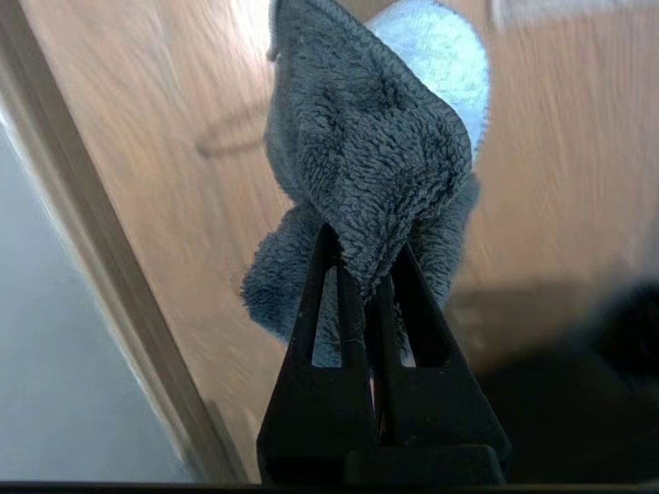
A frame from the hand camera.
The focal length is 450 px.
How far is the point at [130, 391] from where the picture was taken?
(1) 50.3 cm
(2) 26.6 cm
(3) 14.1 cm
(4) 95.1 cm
1
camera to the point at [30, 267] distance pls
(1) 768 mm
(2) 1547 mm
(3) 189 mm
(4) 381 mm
4
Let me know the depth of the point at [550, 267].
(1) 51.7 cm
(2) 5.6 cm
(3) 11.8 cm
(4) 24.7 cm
1
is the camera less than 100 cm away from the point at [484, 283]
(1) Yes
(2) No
1
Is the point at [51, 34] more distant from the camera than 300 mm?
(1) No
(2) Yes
2
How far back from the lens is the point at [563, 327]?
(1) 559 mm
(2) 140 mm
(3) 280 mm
1
